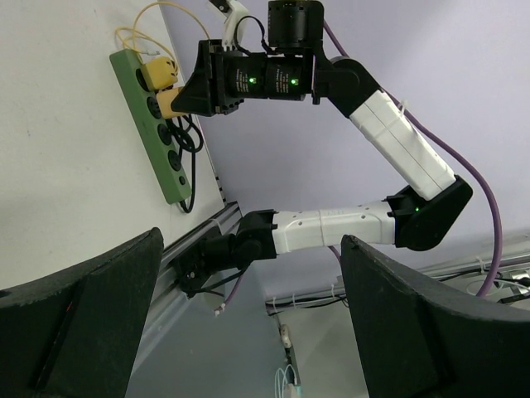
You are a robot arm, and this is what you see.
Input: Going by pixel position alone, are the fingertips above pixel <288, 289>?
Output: Yes
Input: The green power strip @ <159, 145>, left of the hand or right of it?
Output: Left
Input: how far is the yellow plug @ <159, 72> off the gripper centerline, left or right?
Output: 6.3 inches to the left
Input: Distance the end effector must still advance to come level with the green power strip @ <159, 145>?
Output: 12.3 inches
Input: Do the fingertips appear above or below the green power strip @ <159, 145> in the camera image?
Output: Below
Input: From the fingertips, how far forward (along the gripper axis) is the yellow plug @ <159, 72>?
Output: 15.2 inches
